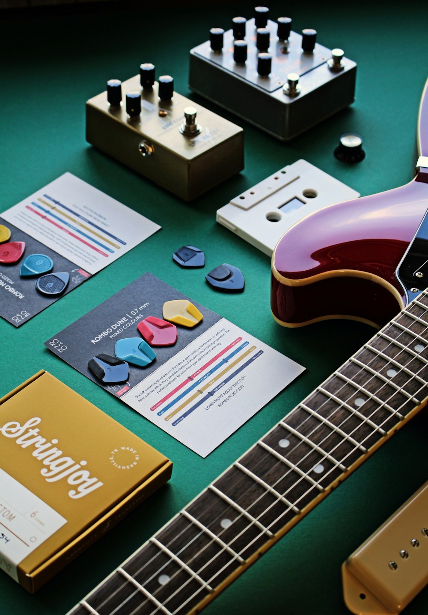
Operator: Give your best guess for how wide the brass guitar pedal is. No need to be exact. Write numbers in words.
Robot: six centimetres
Operator: Estimate the actual length of the brass guitar pedal. No need to be exact. Write numbers in words.
Robot: twelve centimetres
Operator: What's the distance between the brass guitar pedal at x=164, y=134 and the white cassette tape at x=280, y=203? No need to be exact. Write numbers in words.
Robot: ten centimetres
Operator: Let me know the depth of the guitar pick at x=134, y=351. No need to be exact. Write numbers in words.
Robot: seventy-eight centimetres
